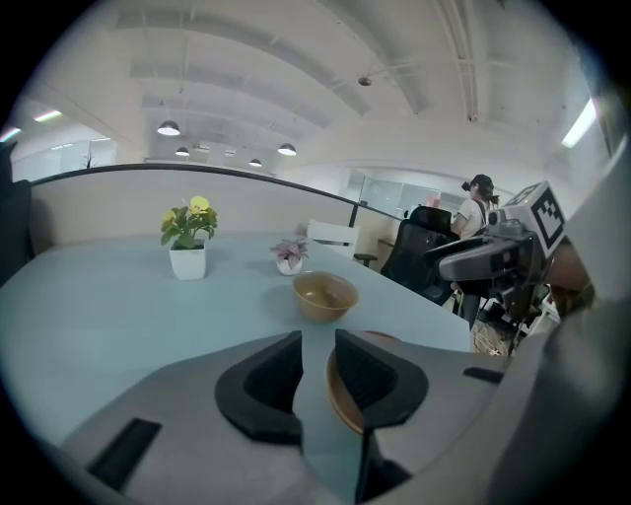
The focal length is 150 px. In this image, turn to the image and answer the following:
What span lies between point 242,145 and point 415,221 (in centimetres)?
609.6

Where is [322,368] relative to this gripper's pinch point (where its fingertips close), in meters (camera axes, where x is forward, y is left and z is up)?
(0.047, 0.001, -0.087)

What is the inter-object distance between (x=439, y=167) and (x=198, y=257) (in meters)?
3.590

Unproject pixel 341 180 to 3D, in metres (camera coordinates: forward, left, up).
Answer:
(3.968, -0.694, 2.113)

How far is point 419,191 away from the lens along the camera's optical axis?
354.2 centimetres

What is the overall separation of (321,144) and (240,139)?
113.04 inches

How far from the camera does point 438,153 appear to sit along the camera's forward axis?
206.0 cm

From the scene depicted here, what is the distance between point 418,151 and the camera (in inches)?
91.70

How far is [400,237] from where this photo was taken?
3.873ft

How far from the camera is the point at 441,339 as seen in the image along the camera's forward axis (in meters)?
0.224

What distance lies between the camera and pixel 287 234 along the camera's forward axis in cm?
76.9

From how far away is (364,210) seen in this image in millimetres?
1149

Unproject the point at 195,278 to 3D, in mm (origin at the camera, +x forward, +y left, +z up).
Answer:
(247, 243, -48)

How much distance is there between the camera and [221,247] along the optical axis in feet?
1.398

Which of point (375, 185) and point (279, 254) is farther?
point (375, 185)

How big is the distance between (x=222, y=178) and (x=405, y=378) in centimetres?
68.8

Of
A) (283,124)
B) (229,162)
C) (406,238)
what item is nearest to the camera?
(406,238)

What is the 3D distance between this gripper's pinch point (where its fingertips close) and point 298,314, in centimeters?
14.7

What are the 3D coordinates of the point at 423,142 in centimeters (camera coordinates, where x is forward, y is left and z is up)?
(220.1, -214.8, 227.9)

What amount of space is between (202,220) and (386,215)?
5.193 feet

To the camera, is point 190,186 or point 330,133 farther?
point 330,133

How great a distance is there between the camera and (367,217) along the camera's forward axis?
1.213m

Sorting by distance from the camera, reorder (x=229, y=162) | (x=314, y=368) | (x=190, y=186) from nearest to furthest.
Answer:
(x=314, y=368) → (x=190, y=186) → (x=229, y=162)

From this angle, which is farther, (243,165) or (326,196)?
(243,165)

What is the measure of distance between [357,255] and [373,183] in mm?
4335

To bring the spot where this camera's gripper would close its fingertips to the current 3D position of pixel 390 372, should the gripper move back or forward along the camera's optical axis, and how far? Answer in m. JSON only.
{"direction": "back", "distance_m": 0.064}

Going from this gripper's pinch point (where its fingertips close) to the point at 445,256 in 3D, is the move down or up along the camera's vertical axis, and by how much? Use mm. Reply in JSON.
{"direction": "up", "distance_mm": 51}
